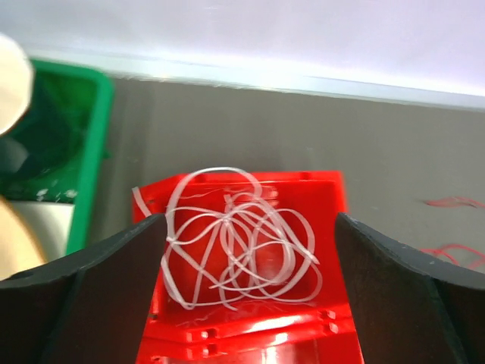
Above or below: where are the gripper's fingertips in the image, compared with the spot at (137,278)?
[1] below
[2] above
[2] above
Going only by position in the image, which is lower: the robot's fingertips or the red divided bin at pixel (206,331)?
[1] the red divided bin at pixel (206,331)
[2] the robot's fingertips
[1] the red divided bin at pixel (206,331)
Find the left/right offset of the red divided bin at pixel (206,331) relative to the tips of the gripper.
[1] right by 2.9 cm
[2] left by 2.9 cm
[2] left by 2.9 cm
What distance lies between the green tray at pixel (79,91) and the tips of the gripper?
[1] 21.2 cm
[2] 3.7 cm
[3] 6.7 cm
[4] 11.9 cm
[1] 21.2 cm
